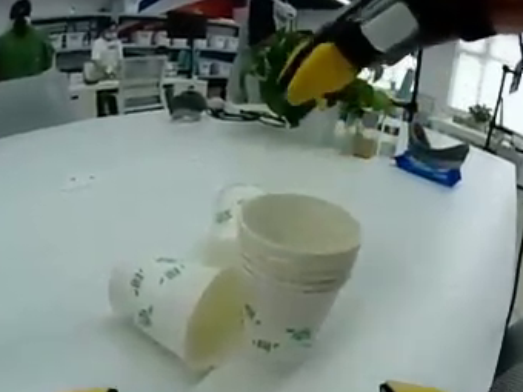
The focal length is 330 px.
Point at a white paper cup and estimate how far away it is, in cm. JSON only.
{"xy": [185, 302], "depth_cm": 19.3}
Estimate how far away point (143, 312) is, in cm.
20.8
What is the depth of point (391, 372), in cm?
22.2
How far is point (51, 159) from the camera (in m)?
0.596
